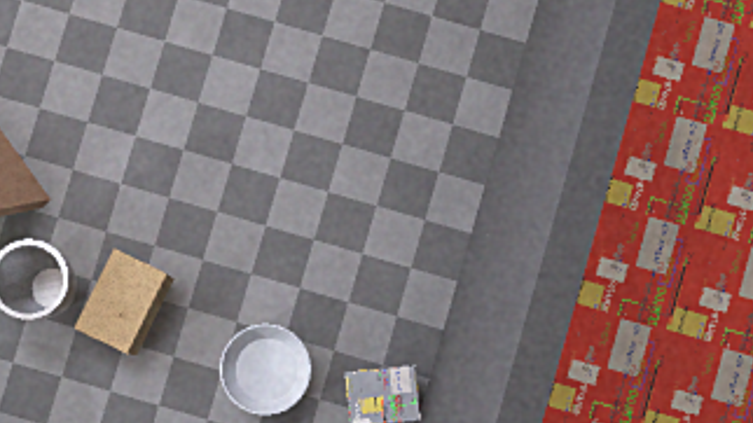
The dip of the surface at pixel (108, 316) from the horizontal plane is 1 deg.
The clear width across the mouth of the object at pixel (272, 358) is 7.7 centimeters.
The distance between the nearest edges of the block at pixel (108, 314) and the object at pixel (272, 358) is 7.2 centimeters.
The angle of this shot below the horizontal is 81 deg.
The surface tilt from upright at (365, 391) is 90 deg.
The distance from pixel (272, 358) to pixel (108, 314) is 15.1 centimeters.
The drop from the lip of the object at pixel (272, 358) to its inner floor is 2.1 centimeters.
